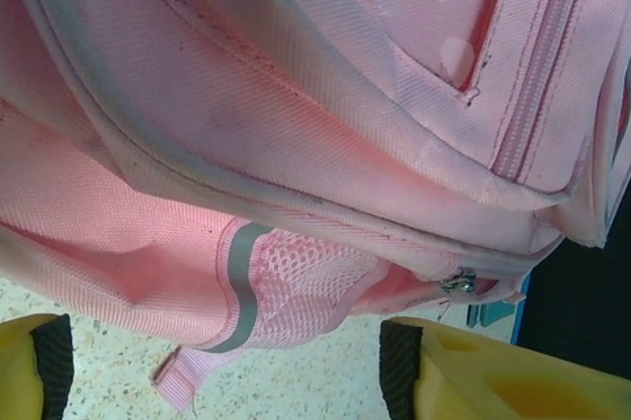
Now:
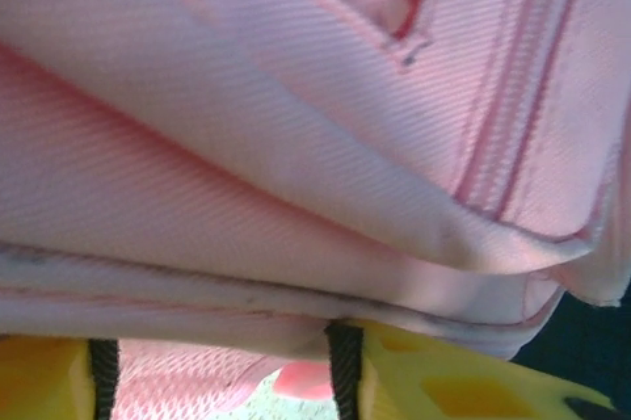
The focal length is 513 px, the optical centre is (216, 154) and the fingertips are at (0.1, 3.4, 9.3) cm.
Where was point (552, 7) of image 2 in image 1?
[545, 64]
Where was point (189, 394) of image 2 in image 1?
[315, 309]
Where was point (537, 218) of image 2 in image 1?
[537, 180]
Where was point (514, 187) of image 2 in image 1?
[524, 163]
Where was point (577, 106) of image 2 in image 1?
[560, 118]
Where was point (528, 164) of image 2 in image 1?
[531, 151]
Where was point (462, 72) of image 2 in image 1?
[495, 105]
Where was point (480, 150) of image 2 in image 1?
[505, 144]
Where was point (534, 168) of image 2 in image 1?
[535, 153]
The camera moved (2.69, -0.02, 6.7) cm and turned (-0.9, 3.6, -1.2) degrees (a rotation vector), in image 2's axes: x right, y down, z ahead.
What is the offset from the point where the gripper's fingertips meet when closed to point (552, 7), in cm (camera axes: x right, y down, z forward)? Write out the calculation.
In image 1: (545, 64)
Lens distortion: small
Corrected for the turn = (545, 64) rotated by (0.9, -3.6, 1.2) degrees = (504, 66)
Disparity in y = 66 − 7 = 59 px
Pixels from centre = 66 − 154 = -88 px
Depth = (focal length × move down − pixels from centre × move ahead) ÷ disparity = (513 × (-0.02) − (-88) × 6.7) ÷ 59 = (-10.26 − (-589.6)) ÷ 59 = 579.34 ÷ 59 = 9.8 cm
Right of the camera = (x − centre x) × depth ÷ focal length = (552 − 216) × 9.8 ÷ 513 = 6.4 cm
Down from the camera = (y − centre y) × depth ÷ focal length = (7 − 154) × 9.8 ÷ 513 = -2.8 cm
Offset = (right, down, depth) − fingertips = (6.4, -2.8, 9.8) − (0.1, 3.4, 9.3) = (6.3, -6.2, 0.5) cm
If I closed now, would that point be between the fingertips? no
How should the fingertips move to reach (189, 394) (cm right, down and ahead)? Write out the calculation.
In image 1: (315, 309)
Lens distortion: small
Corrected for the turn = (315, 309) rotated by (0.9, -3.6, 1.2) degrees = (278, 300)
Disparity in y = 300 − 394 = -94 px
Pixels from centre = 300 − 154 = 146 px
Depth = (focal length × move down − pixels from centre × move ahead) ÷ disparity = (513 × (-0.02) − 146 × 6.7) ÷ (-94) = (-10.26 − 978.2) ÷ (-94) = -988.46 ÷ (-94) = 10.5 cm
Right of the camera = (x − centre x) × depth ÷ focal length = (189 − 216) × 10.5 ÷ 513 = -0.6 cm
Down from the camera = (y − centre y) × depth ÷ focal length = (394 − 154) × 10.5 ÷ 513 = 4.9 cm
Offset = (right, down, depth) − fingertips = (-0.6, 4.9, 10.5) − (0.1, 3.4, 9.3) = (-0.7, 1.5, 1.2) cm
If I closed now, would that point be between the fingertips? no
